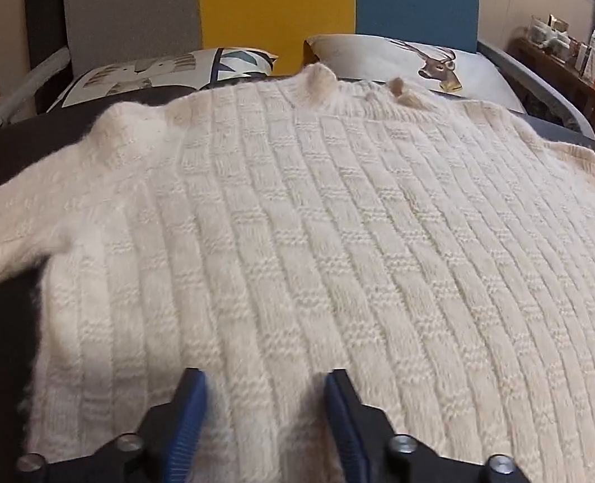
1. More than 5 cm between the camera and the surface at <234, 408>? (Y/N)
Y
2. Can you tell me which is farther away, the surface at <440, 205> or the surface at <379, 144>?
Looks like the surface at <379, 144>.
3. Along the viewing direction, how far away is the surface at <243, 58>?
It's 63.8 cm away.
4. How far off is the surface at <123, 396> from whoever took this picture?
That's 11.2 cm.
